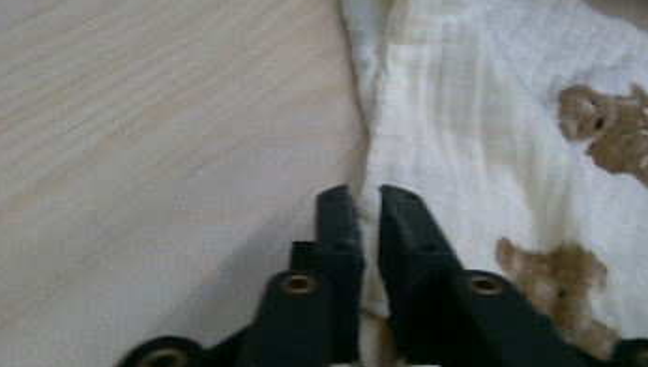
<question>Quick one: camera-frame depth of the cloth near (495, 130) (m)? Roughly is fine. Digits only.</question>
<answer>0.15</answer>
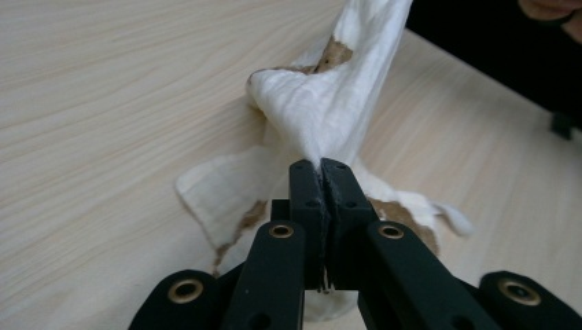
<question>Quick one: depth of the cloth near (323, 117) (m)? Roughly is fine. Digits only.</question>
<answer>0.15</answer>
